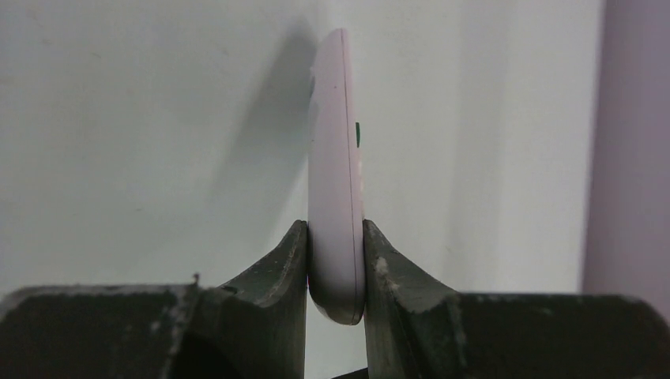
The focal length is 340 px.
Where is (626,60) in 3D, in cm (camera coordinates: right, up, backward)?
(39.1, 17.7, -45.5)

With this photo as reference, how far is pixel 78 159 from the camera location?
0.471 feet

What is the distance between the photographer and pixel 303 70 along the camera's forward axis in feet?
0.665

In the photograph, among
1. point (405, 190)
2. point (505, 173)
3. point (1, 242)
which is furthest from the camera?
point (505, 173)

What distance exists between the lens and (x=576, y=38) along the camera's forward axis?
411 mm

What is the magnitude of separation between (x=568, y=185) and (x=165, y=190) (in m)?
0.447

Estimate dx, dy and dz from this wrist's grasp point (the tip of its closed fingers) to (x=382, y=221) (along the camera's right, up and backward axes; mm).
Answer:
(32, -5, -94)

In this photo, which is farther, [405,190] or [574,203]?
[574,203]

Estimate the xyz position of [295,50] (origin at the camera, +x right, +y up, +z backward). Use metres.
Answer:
(-0.025, 0.083, -0.199)

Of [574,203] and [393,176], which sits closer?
[393,176]

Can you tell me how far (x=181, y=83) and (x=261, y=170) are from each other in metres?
0.059

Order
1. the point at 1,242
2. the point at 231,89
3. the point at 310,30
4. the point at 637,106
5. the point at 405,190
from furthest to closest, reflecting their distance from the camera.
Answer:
the point at 637,106 → the point at 405,190 → the point at 310,30 → the point at 231,89 → the point at 1,242

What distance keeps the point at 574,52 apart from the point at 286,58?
0.396 metres

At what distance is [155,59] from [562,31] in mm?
433

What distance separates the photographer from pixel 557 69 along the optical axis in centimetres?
38.6

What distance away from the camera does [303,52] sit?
20.2 centimetres

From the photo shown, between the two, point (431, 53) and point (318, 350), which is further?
point (431, 53)

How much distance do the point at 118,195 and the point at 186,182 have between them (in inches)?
1.16

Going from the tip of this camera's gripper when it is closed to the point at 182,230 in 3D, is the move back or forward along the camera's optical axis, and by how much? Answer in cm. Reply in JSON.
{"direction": "forward", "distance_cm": 1.9}

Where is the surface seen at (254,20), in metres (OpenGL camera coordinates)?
(-0.045, 0.093, -0.185)

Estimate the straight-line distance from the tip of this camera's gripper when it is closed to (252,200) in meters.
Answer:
0.062

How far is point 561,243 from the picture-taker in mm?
412

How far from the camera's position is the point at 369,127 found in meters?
0.233

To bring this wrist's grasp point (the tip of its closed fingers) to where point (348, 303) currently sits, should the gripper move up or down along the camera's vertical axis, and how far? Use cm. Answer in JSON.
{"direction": "down", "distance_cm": 2.1}

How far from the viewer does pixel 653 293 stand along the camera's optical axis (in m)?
0.423

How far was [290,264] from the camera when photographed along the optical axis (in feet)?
0.311

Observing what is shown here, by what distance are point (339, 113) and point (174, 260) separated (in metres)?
0.108
